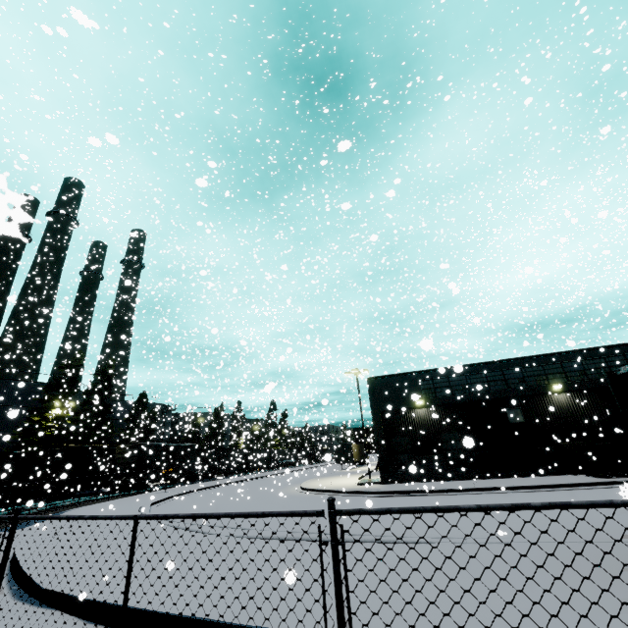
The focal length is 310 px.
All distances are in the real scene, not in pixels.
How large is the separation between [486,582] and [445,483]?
17556 mm

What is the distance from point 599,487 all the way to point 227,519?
1902 cm

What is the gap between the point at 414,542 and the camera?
8430 millimetres

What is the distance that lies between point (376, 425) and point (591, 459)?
1375 cm

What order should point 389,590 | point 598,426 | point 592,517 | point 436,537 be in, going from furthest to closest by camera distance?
1. point 598,426
2. point 592,517
3. point 436,537
4. point 389,590

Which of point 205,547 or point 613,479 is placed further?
point 613,479

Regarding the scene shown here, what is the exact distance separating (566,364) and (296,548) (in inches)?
929

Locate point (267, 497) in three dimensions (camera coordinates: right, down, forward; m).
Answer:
(-3.52, 13.81, 23.70)

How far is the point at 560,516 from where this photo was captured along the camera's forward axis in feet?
36.6

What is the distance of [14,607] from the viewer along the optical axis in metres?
7.00

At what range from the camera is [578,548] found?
7.11 m

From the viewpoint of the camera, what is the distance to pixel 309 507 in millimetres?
17156

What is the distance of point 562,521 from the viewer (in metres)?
10.5

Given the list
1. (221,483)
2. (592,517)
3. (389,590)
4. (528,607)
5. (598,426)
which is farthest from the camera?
(221,483)

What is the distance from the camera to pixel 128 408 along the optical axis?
5569 centimetres

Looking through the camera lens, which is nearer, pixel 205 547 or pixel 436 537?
pixel 436 537

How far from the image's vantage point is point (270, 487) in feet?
103

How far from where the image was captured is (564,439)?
21.1 meters

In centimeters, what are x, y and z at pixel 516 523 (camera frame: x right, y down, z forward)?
(689, 713, 1068)

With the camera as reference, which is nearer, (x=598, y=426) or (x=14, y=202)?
(x=14, y=202)

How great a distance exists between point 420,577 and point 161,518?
233 inches

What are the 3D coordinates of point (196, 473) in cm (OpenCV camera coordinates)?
(-1622, 2206, 4344)

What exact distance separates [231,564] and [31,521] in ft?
77.0
